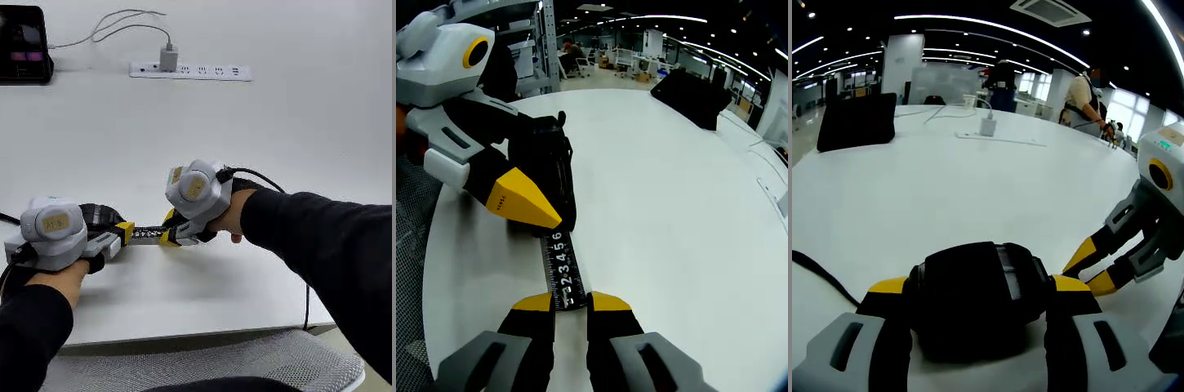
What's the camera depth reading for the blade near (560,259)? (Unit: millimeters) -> 132 millimetres
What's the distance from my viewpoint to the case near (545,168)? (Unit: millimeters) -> 137 millimetres
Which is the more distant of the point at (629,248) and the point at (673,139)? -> the point at (673,139)
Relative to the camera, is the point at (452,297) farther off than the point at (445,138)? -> yes
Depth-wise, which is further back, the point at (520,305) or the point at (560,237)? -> the point at (560,237)
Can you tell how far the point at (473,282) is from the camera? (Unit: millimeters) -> 121 millimetres
